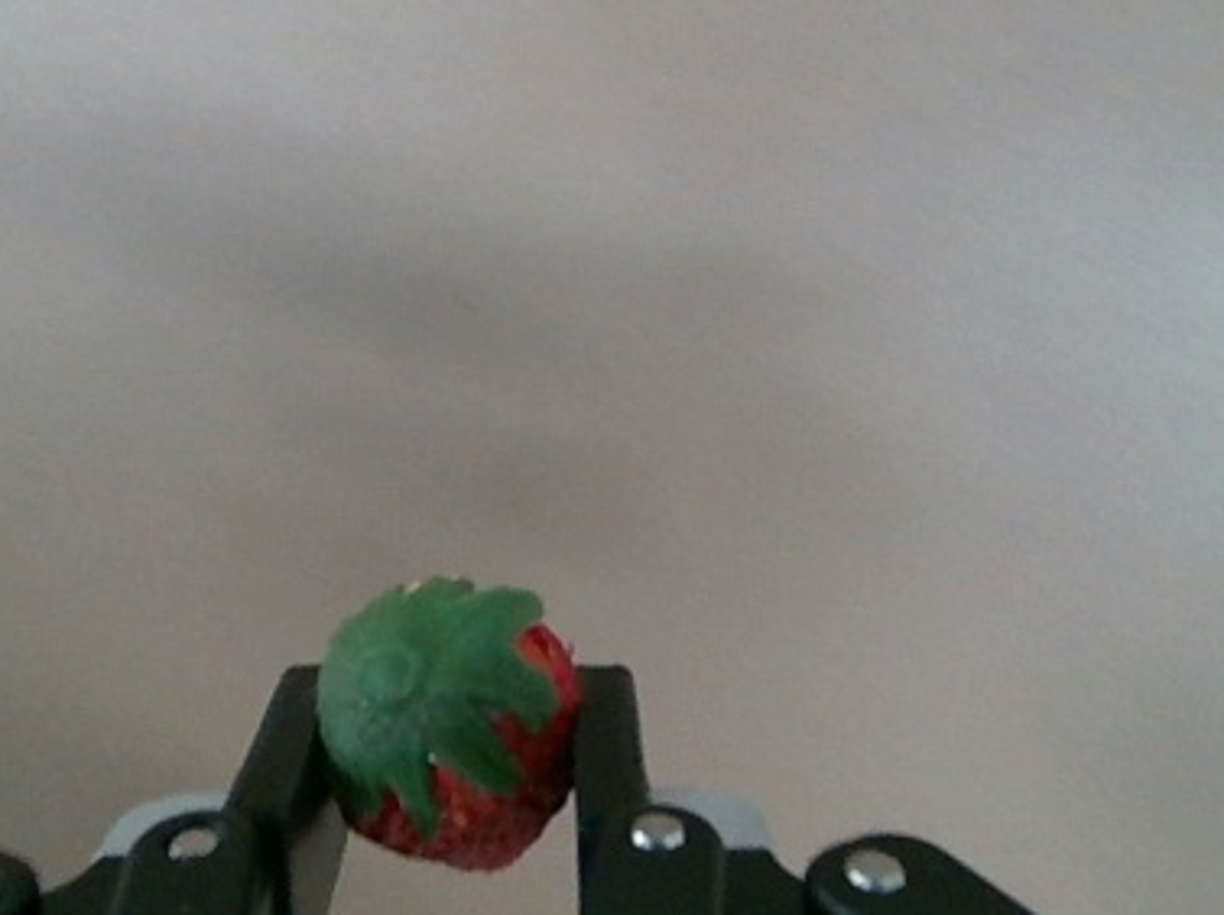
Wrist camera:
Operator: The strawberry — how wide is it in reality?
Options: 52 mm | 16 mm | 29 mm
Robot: 29 mm
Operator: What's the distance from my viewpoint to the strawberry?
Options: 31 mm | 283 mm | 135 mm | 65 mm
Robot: 135 mm
